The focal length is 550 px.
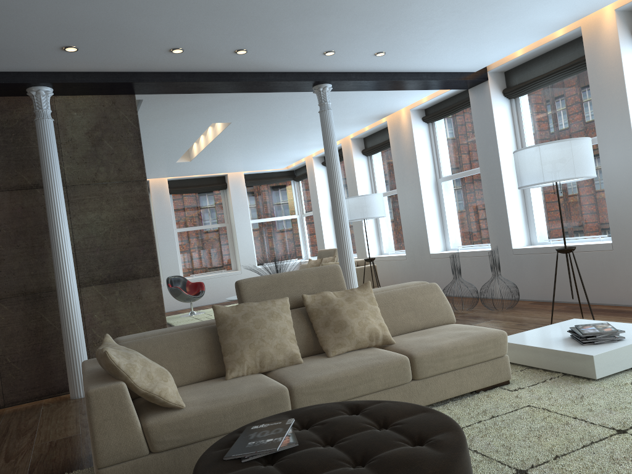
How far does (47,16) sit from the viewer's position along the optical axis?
3.93m

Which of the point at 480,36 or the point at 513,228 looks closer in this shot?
the point at 480,36

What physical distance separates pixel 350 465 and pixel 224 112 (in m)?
6.05

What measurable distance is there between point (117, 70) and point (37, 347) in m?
2.74

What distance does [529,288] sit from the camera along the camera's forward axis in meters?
6.92

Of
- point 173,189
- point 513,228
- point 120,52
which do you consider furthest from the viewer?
point 173,189

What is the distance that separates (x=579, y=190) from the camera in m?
6.47

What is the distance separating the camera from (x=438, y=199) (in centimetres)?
888

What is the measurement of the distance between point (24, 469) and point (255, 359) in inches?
61.7

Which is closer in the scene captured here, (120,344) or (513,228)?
(120,344)

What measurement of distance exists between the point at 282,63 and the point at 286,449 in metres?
4.44

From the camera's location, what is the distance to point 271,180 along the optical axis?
539 inches

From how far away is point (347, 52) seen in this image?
5591mm

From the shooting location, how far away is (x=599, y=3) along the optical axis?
5.21 m

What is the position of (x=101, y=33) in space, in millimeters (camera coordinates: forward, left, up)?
(4345, 1703, 1614)

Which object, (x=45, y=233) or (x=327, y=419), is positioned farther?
(x=45, y=233)

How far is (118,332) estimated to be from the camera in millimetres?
5497

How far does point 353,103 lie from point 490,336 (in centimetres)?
498

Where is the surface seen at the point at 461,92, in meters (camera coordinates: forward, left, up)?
(8.02, -2.14, 2.12)

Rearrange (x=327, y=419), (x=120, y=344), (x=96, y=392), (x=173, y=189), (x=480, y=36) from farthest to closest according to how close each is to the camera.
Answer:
(x=173, y=189) → (x=480, y=36) → (x=120, y=344) → (x=96, y=392) → (x=327, y=419)

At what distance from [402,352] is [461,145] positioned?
18.3 ft

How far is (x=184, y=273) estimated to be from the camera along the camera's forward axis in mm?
12818

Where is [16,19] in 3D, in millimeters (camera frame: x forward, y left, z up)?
(3912, 2142, 1555)
